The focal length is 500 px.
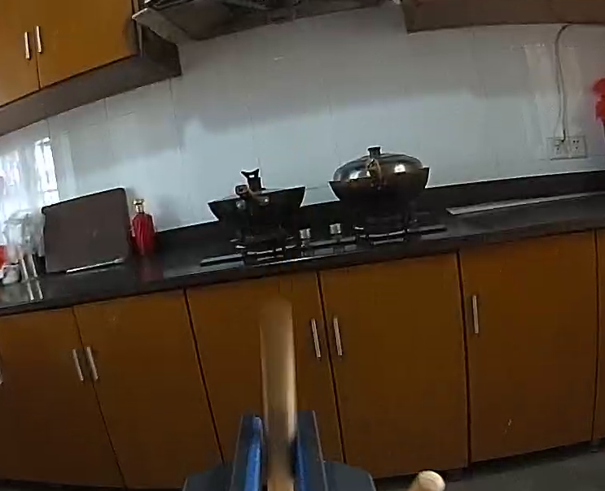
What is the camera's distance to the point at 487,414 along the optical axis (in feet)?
4.384

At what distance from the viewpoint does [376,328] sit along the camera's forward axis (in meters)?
1.337

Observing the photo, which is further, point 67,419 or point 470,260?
point 67,419

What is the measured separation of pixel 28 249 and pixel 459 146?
1.808m

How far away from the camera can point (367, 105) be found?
71.92 inches

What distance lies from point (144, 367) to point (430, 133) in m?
1.293

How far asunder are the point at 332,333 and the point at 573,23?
1.556m

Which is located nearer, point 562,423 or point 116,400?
point 562,423

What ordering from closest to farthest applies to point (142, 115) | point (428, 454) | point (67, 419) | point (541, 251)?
point (541, 251), point (428, 454), point (67, 419), point (142, 115)

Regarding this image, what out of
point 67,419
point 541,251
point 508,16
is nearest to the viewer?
point 541,251

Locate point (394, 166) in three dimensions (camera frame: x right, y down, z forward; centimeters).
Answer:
(27.5, -24.1, 148.4)

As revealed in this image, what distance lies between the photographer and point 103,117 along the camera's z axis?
1947 mm

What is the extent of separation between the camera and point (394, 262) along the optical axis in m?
1.311

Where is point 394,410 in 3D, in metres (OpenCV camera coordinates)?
(0.266, 0.466, 1.363)

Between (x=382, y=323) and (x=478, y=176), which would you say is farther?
(x=478, y=176)

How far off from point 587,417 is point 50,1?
228.4 cm

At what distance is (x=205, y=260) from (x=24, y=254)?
98.5 cm

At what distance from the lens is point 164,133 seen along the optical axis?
1924mm

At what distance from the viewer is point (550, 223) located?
4.149 feet

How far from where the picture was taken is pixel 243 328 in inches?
54.20

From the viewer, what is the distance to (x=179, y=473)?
57.81 inches

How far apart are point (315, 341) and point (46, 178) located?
1449mm

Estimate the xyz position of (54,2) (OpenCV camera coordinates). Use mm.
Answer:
(-874, -912, 1511)
